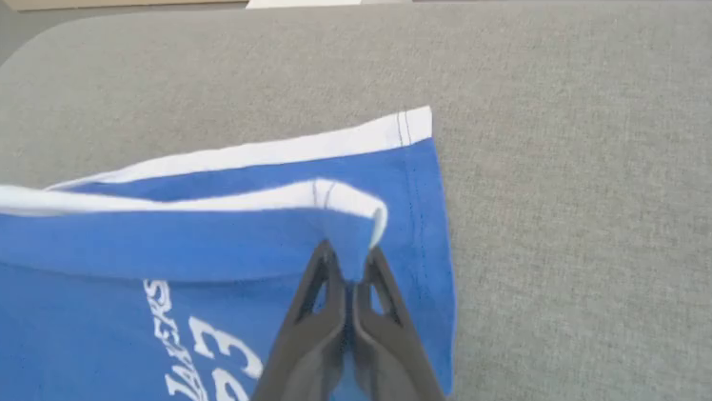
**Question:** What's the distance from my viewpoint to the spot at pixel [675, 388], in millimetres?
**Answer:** Approximately 180 mm.

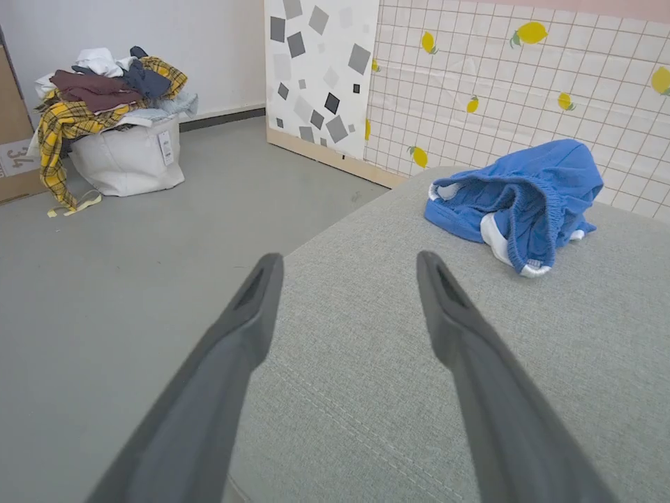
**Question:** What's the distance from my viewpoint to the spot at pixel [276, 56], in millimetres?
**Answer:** Approximately 1328 mm.

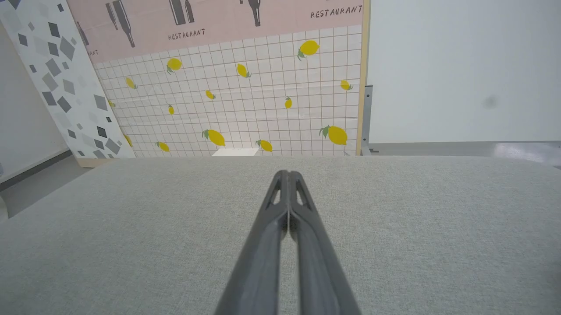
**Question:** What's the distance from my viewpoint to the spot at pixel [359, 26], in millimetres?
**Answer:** Approximately 726 mm.

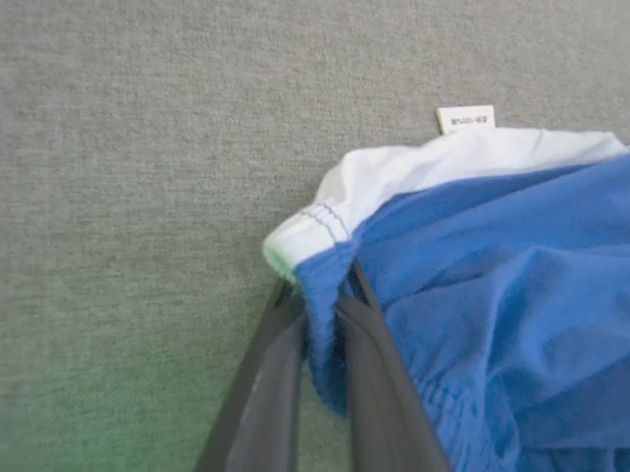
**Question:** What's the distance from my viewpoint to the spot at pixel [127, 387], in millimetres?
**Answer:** Approximately 86 mm.

